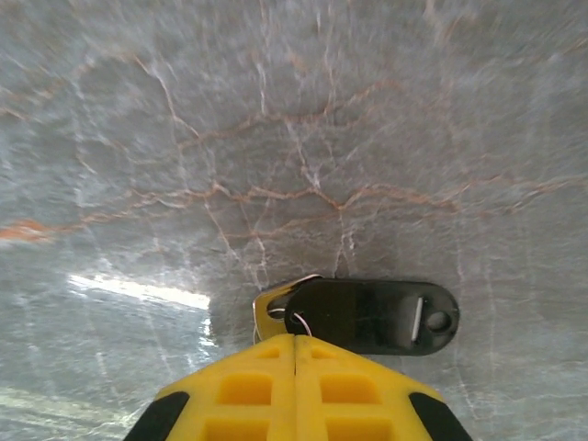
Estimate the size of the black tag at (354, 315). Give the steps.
Actual size ≈ 4.8 cm
Opposite edges: (285, 313), (457, 320)
Size in the image = √((457 - 285)² + (320 - 313)²) = 172 px
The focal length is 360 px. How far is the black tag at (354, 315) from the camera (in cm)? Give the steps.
Distance from the camera = focal length × actual size / size in the image = 360 × 4.8 / 172 = 10.0 cm
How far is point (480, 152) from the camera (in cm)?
9.2
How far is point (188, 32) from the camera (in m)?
0.09
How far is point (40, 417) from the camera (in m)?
0.11
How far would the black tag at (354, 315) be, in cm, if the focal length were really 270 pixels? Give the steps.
Distance from the camera = focal length × actual size / size in the image = 270 × 4.8 / 172 = 7.5 cm
